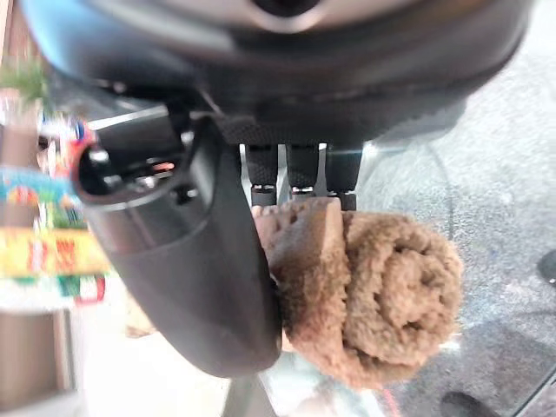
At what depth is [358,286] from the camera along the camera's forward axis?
85mm

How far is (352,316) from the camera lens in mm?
84

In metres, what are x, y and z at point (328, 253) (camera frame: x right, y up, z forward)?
(0.018, -0.012, 0.088)

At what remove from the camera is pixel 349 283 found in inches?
3.41

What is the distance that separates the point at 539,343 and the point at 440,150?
1.222 ft

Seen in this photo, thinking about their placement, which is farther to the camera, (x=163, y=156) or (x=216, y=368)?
(x=216, y=368)

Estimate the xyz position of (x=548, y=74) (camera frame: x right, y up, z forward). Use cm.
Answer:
(45.3, 23.5, 42.6)

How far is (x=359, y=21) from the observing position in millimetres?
40

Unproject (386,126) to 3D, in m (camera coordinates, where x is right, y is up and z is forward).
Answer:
(0.027, 0.022, 0.066)

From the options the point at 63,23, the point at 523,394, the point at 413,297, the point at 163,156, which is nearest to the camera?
the point at 63,23

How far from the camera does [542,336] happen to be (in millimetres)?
424

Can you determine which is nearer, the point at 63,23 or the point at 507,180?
the point at 63,23

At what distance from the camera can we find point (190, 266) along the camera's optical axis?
6.2 cm

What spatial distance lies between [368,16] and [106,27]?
1.58 inches

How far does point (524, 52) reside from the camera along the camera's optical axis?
44.4 centimetres

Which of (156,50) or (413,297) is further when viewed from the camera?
(413,297)

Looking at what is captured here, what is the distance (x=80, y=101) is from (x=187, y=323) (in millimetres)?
58

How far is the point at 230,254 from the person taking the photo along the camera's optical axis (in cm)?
6.7

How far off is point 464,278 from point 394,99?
0.574 metres

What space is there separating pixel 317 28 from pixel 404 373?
10.0 centimetres

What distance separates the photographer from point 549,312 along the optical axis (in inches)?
16.63

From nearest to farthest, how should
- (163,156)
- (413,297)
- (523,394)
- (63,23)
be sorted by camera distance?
(63,23), (163,156), (413,297), (523,394)

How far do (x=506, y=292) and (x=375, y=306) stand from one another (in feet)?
1.778
